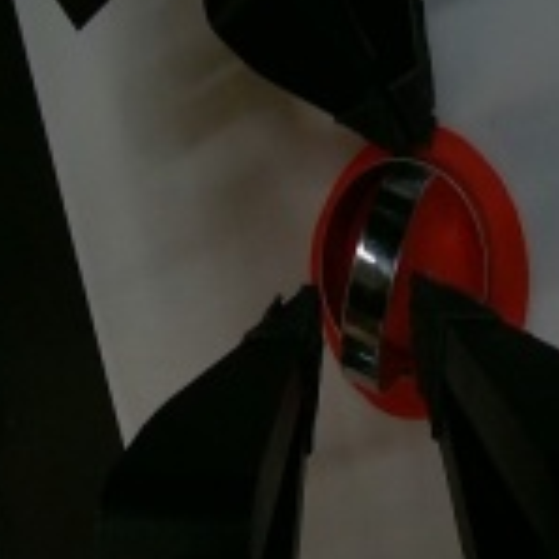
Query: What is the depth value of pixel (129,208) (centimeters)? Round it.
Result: I'd say 27 cm.
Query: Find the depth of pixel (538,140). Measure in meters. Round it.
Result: Around 0.20 m.
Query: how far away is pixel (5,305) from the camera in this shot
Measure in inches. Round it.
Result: Roughly 12 in from the viewpoint.
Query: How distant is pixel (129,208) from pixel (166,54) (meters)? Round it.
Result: That's roughly 0.06 m.
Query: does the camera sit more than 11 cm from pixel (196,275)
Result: Yes
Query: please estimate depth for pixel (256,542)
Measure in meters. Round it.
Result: Maybe 0.07 m.
